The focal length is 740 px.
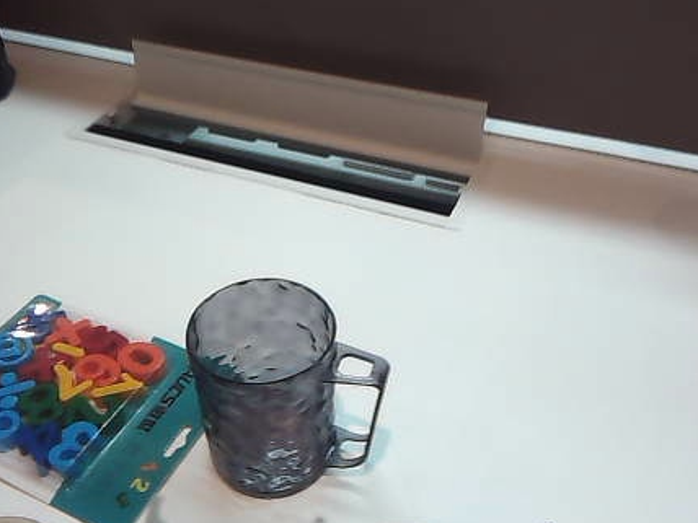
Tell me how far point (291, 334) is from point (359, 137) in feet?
1.139

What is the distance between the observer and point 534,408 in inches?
18.16

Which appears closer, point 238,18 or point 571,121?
point 571,121

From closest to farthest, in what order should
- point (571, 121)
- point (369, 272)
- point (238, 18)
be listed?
point (369, 272) < point (571, 121) < point (238, 18)

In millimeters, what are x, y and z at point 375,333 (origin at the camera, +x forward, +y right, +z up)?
(508, 18, -49)

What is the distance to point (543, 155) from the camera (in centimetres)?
67.9

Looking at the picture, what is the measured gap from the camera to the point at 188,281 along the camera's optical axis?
1.800 ft

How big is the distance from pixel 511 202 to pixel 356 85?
0.584 feet

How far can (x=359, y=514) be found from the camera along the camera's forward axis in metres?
0.405

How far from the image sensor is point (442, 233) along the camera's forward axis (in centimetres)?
59.3

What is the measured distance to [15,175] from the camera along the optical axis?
2.160 feet

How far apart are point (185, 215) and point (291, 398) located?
292 millimetres

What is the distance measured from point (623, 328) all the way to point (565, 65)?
23.7 cm

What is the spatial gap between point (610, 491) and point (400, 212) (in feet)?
0.904

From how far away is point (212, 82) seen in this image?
733 mm

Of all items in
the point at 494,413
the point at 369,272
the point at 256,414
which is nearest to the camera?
the point at 256,414

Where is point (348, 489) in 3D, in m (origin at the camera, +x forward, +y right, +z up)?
(0.416, -0.001, -0.127)

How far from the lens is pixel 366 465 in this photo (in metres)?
0.428

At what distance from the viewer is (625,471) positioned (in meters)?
0.427

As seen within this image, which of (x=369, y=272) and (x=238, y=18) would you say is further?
(x=238, y=18)

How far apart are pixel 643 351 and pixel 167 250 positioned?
1.147 ft

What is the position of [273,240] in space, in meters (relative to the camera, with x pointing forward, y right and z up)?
(0.585, -0.060, 0.017)
